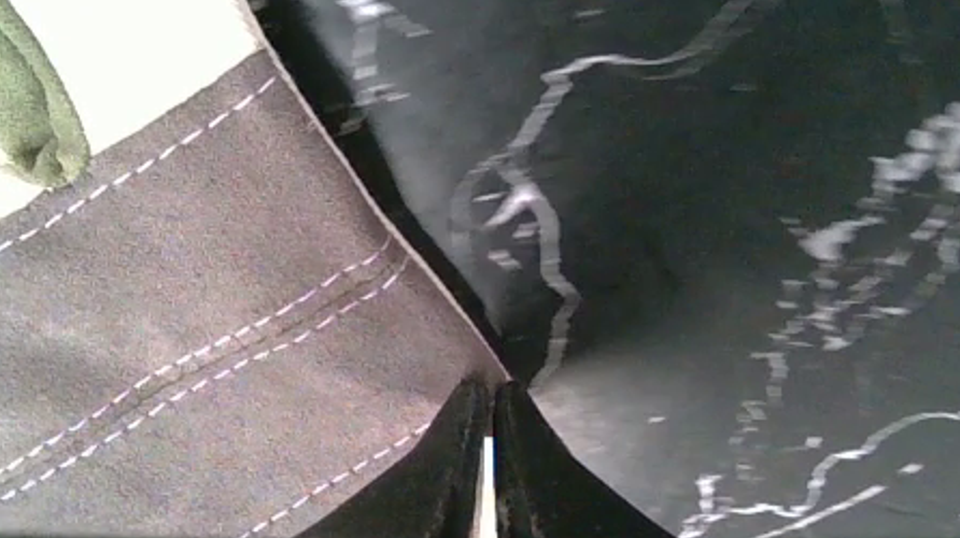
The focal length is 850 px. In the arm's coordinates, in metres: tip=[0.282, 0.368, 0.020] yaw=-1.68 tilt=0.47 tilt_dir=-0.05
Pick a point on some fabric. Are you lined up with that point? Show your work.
Fabric: at (16, 93)
Where the gripper would land: (494, 391)
Gap right in the image ≈ -0.074 m
Gap up in the image ≈ 0.054 m
Image right, in the arm's axes = (cos(yaw), sin(yaw)) = (cos(-1.68), sin(-1.68)) = (-0.109, -0.994)
Image up, in the arm's axes = (-sin(yaw), cos(yaw)) = (0.994, -0.109)
Move = gap right · image right + gap up · image up = -0.074 · (-0.109, -0.994) + 0.054 · (0.994, -0.109) = (0.062, 0.068) m
New position = tip + move = (0.282, 0.368) + (0.062, 0.068) = (0.344, 0.436) m
Distance to move = √(0.062² + 0.068²) = 0.092 m
Lined up (within 0.02 m)? 0.092 ≥ 0.02, so no
